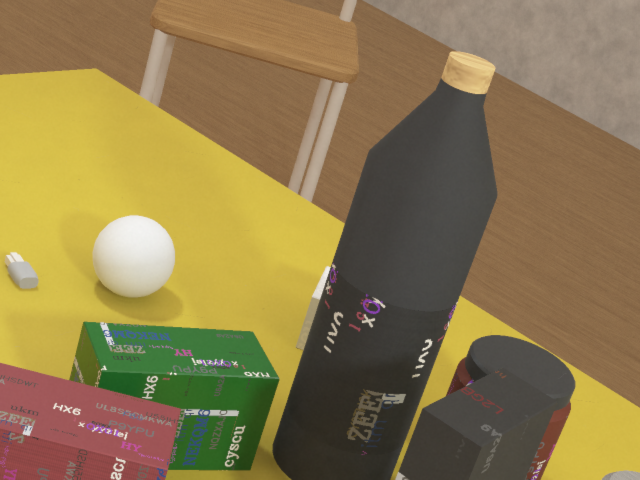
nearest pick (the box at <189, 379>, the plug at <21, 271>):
box
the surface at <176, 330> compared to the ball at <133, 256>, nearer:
surface at <176, 330>
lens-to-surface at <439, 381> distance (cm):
107.9
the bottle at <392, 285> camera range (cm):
81.8
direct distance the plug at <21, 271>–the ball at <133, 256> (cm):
9.0
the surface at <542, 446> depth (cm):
90.8
